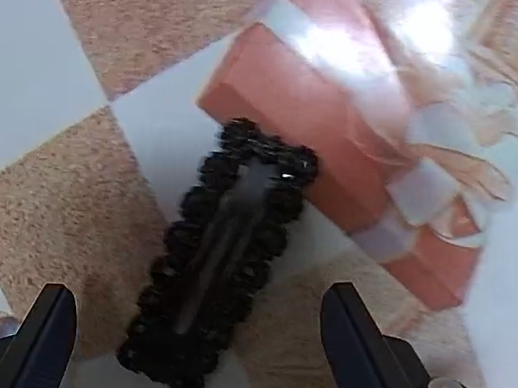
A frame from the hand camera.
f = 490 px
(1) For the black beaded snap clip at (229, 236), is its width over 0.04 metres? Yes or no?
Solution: no
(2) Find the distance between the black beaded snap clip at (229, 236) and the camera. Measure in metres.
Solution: Close to 0.13 metres.
